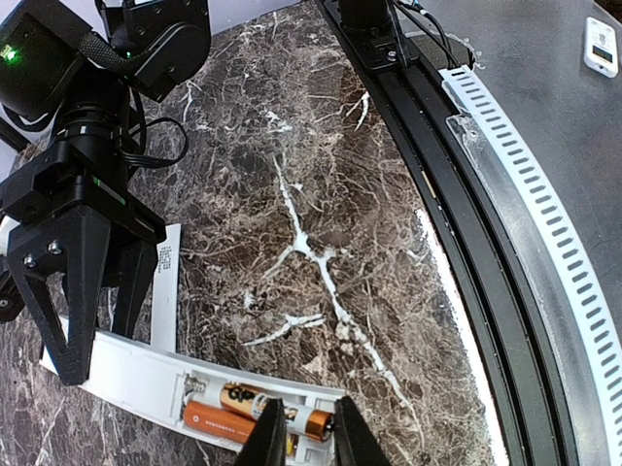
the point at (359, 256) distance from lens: 271 millimetres
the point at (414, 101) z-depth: 326 millimetres
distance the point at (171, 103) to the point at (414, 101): 323 millimetres
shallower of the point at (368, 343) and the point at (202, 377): the point at (202, 377)
